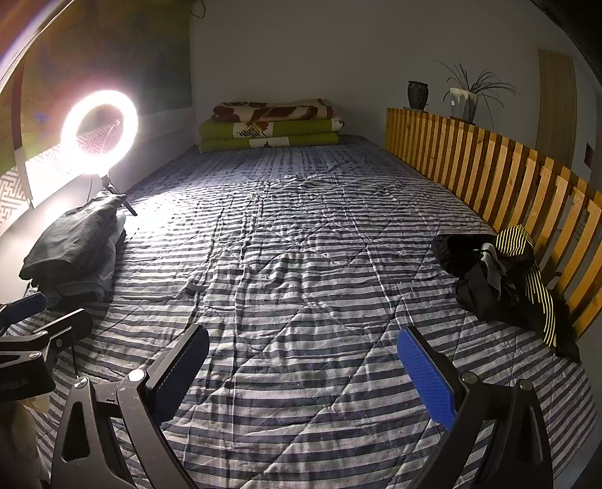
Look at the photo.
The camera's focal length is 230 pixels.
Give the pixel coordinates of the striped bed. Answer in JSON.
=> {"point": [301, 264]}
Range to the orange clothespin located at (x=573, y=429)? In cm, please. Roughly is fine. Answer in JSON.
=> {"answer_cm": null}
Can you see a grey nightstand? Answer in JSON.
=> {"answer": false}
